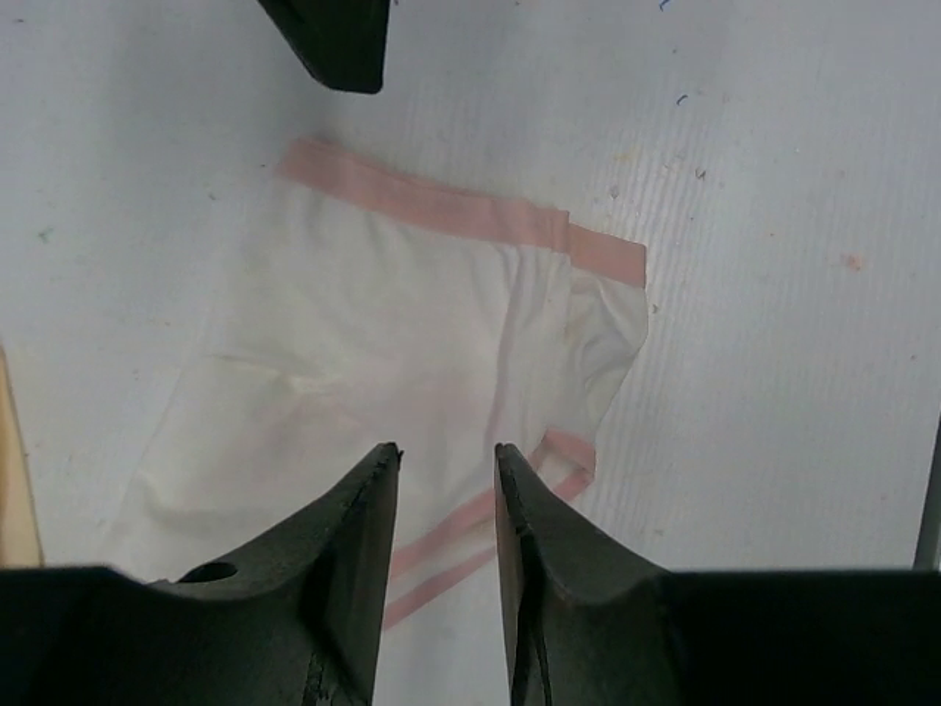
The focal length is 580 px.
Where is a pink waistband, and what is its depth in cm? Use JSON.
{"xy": [416, 202], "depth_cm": 23.0}
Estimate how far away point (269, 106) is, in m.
0.23
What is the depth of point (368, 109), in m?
0.23
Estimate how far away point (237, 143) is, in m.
0.23
